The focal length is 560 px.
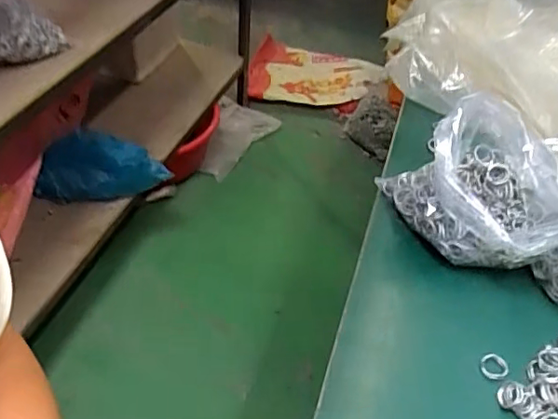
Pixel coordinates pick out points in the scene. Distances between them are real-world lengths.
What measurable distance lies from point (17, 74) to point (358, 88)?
114.1 centimetres

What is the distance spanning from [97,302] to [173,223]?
29.0cm

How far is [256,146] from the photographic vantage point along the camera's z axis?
170.9cm

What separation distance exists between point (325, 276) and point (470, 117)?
826 mm

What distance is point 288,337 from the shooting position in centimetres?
123.5

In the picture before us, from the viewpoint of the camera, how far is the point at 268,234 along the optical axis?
4.825 ft

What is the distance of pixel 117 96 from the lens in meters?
1.59

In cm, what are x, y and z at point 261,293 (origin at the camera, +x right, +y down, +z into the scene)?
(-4.2, 20.6, 133.8)

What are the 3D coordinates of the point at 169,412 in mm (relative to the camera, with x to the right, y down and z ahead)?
(-238, 439, 1182)

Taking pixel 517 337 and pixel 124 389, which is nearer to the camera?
pixel 517 337

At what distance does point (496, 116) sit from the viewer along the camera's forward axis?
0.53 meters

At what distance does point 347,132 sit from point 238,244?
1.805 feet

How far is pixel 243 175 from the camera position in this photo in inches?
63.93

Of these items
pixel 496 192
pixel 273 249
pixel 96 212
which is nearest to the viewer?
pixel 496 192

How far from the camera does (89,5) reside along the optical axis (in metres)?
1.14

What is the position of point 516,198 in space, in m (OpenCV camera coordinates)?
(0.226, -0.010, 0.524)

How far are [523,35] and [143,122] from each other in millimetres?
1040

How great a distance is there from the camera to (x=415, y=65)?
69.0 centimetres

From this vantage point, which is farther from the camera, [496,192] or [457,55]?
[457,55]

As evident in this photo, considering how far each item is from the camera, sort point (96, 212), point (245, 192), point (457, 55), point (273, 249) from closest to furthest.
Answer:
point (457, 55) < point (96, 212) < point (273, 249) < point (245, 192)

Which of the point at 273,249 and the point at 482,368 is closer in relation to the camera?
the point at 482,368

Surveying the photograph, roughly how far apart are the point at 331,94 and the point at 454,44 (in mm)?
1128

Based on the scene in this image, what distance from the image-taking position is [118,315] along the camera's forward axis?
1328 millimetres
